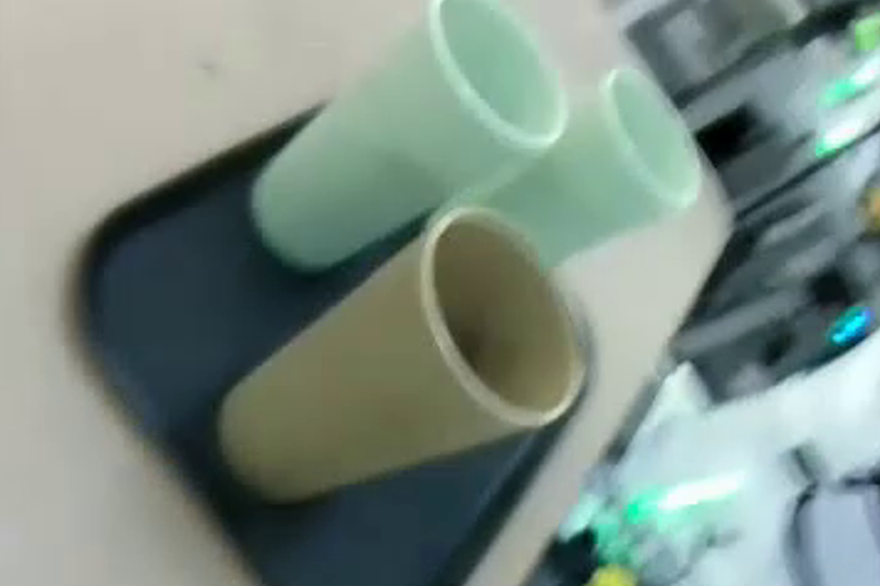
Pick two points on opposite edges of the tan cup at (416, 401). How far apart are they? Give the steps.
Actual size ≈ 7.5 cm
Endpoints: (337, 305), (460, 454)
Size in pixels = sqrt((460 - 337)^2 + (454 - 305)^2) = 193 px
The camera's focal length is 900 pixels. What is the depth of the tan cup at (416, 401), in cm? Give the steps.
Depth = focal length * actual size / size in pixels = 900 * 7.5 / 193 = 35.0 cm
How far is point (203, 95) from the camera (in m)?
0.475
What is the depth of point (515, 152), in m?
0.394
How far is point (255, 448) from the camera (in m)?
0.398
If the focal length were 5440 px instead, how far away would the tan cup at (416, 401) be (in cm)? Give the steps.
Depth = focal length * actual size / size in pixels = 5440 * 7.5 / 193 = 211.4 cm
